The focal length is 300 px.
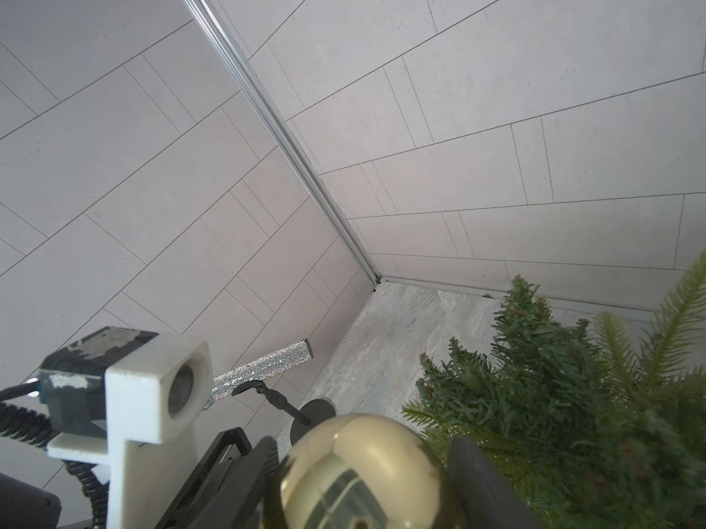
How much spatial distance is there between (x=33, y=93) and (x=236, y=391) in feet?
1.715

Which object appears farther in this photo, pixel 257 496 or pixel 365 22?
pixel 365 22

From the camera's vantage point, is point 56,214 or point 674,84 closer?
point 674,84

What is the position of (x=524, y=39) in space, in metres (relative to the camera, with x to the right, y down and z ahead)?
(0.195, -0.236, 0.341)

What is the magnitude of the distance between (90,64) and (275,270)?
44.7cm

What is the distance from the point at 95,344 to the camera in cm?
13.5

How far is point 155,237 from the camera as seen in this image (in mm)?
575

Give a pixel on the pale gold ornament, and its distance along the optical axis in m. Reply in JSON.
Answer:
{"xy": [378, 462], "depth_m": 0.078}

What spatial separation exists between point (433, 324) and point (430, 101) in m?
0.426

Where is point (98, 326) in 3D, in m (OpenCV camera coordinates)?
(-0.445, 0.103, 0.530)

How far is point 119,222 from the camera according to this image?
541 mm

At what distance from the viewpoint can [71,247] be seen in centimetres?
50.5

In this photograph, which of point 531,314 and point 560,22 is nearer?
point 531,314

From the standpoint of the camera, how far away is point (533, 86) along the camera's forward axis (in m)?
0.366

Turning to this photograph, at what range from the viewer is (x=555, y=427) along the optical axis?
14.0cm

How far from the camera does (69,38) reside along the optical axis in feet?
1.611

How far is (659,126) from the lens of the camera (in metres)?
0.321

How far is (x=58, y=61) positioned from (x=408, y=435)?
2.291 feet
